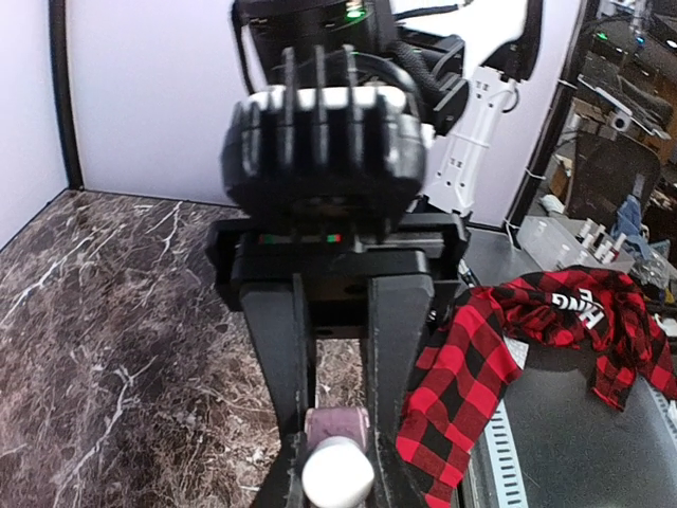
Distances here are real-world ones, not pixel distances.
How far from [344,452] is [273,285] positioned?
2.51 inches

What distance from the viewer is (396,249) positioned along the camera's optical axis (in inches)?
5.09

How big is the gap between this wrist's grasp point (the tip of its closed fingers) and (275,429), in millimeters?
294

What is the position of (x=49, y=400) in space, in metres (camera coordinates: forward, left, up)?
(0.307, 0.323, -0.166)

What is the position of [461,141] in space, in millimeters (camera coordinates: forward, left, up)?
(411, -162, 140)

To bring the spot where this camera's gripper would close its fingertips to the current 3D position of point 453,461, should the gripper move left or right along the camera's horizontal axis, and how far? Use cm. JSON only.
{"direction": "right", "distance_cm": 12.0}

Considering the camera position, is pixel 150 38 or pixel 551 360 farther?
pixel 150 38

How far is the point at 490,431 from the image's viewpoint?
1.210 feet

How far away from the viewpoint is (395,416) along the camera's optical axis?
0.354 ft

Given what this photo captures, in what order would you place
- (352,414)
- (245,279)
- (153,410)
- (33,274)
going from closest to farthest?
1. (352,414)
2. (245,279)
3. (153,410)
4. (33,274)

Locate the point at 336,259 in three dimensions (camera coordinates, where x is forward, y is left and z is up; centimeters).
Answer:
(12.4, -0.2, -0.1)

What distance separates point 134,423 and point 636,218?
5.402 feet

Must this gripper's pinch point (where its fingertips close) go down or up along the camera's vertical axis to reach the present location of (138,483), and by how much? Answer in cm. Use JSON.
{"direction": "down", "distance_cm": 16.6}

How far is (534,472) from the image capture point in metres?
0.325

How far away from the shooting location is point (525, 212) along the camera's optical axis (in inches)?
27.97

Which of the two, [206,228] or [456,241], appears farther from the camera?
[206,228]

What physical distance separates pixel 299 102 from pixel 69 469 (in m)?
0.409

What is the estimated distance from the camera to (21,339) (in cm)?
35.7

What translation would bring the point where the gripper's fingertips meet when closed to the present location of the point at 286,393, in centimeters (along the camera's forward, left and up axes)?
(2.1, 1.7, 0.9)

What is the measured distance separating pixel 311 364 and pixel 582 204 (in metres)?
1.522

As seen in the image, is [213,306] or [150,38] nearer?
[213,306]

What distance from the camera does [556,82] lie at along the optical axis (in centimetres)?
54.8

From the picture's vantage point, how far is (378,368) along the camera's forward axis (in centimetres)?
11.2

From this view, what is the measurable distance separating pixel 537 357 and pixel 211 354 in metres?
0.456

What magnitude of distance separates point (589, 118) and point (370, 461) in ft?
2.629

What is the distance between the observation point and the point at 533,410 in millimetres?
394

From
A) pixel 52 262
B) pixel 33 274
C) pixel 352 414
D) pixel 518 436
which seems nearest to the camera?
pixel 352 414
